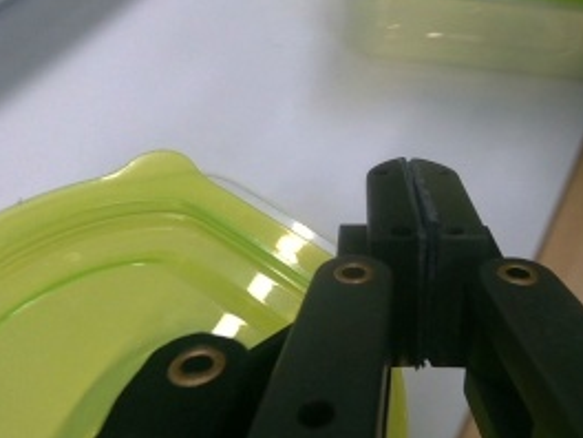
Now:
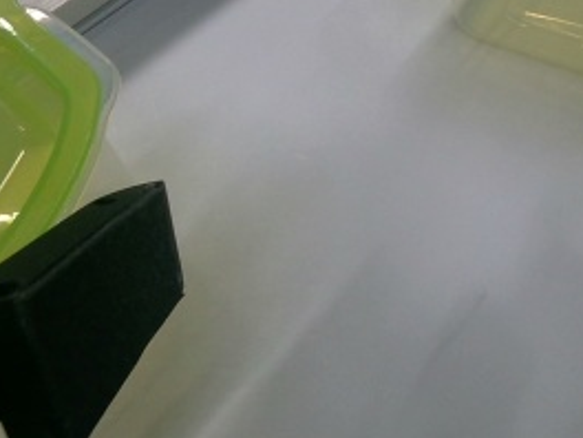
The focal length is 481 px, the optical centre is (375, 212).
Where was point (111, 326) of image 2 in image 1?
on the gripper
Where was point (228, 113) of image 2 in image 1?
out of view
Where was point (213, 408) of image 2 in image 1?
out of view
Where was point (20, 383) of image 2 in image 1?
on the gripper
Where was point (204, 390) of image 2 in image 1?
out of view
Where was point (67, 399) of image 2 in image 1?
on the gripper
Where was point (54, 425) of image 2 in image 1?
on the gripper
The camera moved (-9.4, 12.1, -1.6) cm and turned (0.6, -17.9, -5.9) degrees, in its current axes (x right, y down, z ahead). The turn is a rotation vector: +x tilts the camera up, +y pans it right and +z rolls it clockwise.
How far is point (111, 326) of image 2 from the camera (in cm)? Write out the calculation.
Same point in image 1: it moves with the camera, so can't triangulate
Depth ≈ 7.3 cm
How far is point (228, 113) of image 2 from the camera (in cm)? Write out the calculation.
Same point in image 1: out of view, so can't triangulate
Depth ≈ 17.6 cm
